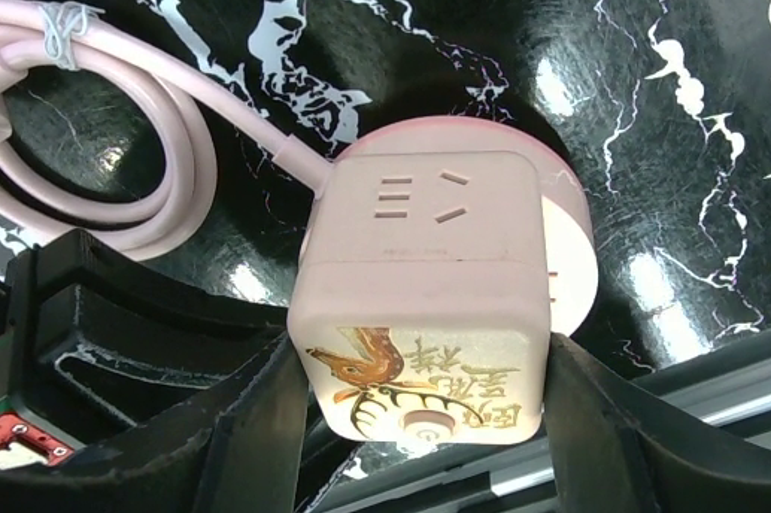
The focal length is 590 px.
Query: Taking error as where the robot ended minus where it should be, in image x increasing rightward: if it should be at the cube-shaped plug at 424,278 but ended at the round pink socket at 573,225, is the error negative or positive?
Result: Positive.
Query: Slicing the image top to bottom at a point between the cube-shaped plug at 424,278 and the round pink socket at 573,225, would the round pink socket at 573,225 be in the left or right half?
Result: Right.
